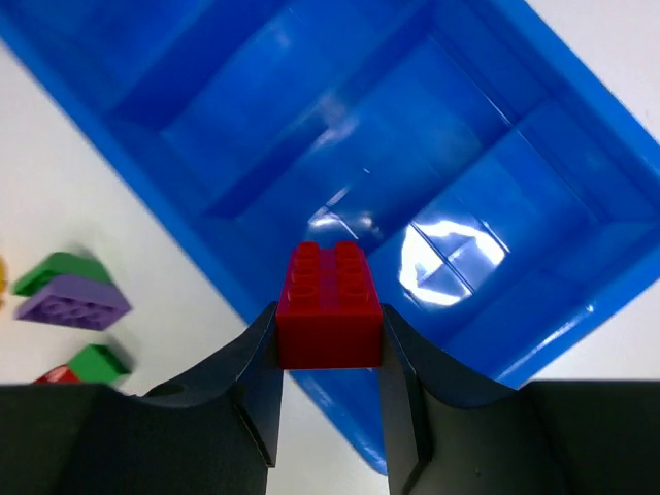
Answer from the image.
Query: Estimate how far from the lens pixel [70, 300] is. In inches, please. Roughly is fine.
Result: about 11 in
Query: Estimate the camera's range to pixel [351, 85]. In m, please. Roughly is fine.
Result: about 0.24 m
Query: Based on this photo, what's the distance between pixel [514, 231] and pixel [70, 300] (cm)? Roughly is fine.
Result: about 30 cm
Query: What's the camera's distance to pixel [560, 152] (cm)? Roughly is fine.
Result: about 23 cm
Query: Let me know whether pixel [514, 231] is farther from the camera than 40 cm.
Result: nope
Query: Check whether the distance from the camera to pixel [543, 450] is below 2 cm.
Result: nope
